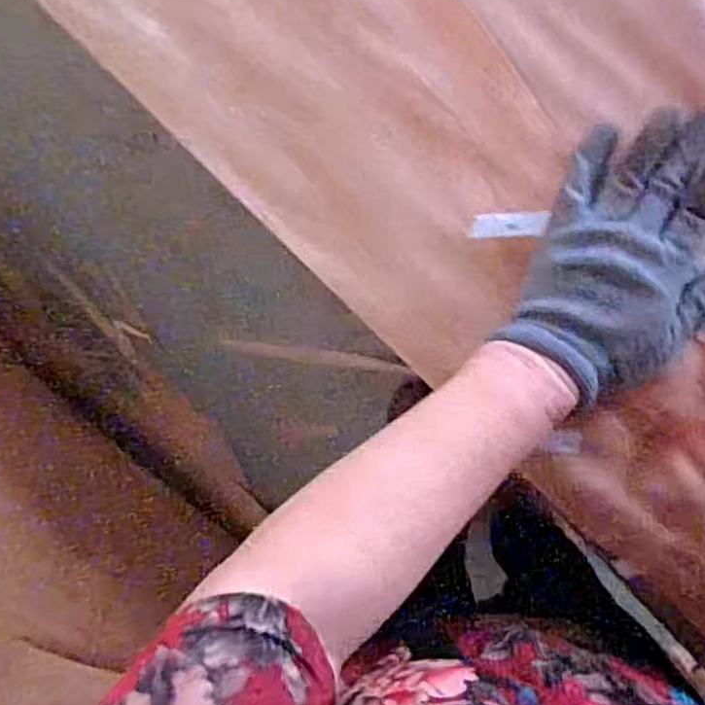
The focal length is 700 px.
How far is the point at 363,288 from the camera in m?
0.445

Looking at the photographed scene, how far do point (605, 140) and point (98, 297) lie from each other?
3.865 feet

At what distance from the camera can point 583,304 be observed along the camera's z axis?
37.8cm

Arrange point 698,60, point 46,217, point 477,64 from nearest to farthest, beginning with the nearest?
1. point 698,60
2. point 477,64
3. point 46,217

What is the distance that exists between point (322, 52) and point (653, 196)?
209 mm

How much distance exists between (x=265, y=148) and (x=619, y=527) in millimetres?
324

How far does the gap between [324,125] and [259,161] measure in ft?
0.158

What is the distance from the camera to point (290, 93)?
43.0 cm

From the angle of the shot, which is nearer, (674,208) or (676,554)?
(674,208)

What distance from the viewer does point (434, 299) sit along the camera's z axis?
43.3cm

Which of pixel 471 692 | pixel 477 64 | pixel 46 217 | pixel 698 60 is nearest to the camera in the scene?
pixel 471 692

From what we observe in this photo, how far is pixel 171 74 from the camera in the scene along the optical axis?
18.09 inches

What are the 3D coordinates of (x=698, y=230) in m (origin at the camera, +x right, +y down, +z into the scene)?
(0.191, -0.067, 0.367)

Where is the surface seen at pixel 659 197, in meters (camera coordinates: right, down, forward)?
(0.170, -0.085, 0.369)

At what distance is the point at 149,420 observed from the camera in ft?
4.688

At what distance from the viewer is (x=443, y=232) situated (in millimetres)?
422

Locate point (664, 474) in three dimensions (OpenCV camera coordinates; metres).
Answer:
(0.193, 0.075, 0.409)

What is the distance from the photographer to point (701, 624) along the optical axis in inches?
16.39

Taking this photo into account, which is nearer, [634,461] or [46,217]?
[634,461]

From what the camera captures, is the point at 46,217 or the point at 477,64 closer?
the point at 477,64

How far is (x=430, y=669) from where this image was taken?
0.940 ft

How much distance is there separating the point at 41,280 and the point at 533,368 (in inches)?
48.36

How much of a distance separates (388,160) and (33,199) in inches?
47.59
